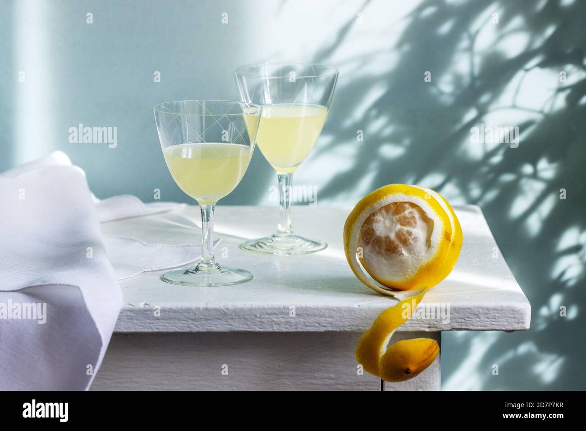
camera depth of the glass foot base near column 207, row 276 (inches) = 26.9
camera depth of the tall wine glass near column 287, row 133 (inches) = 29.7
camera depth of the peeled lemon near column 402, row 238 (inches) = 24.7
